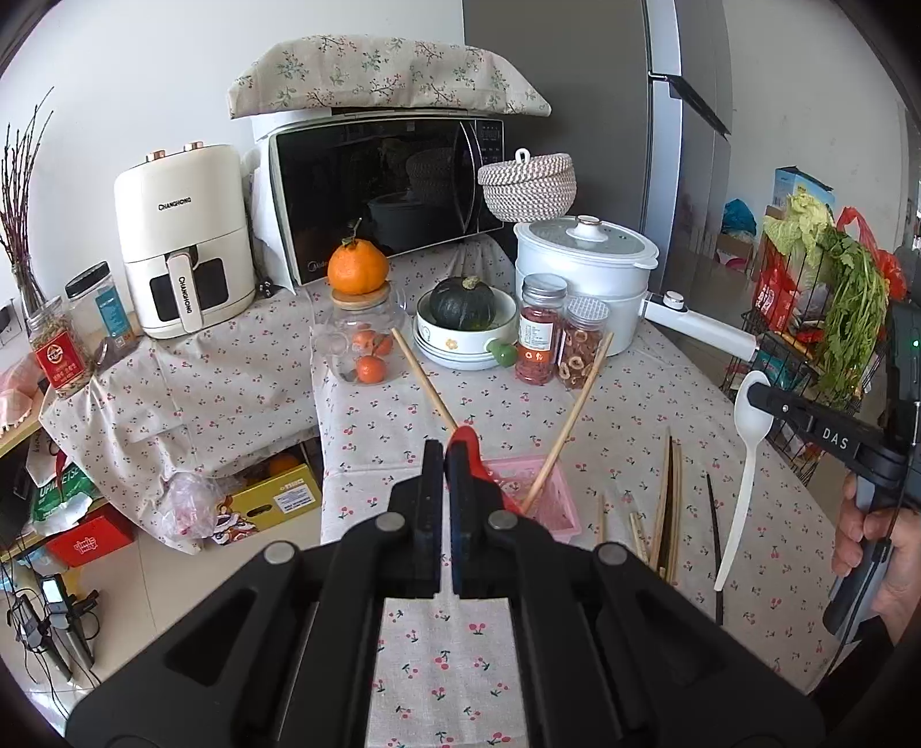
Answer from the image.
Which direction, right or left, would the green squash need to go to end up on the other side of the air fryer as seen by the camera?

left

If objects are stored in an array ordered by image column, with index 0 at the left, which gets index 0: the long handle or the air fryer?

the air fryer

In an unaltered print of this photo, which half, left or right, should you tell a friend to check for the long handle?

right

